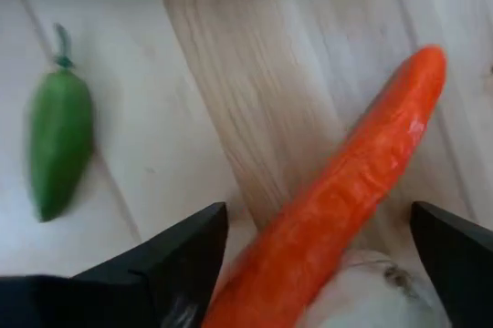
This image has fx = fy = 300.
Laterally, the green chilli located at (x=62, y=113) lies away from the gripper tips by 0.09 m to the left.
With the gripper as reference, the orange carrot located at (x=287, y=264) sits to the left.
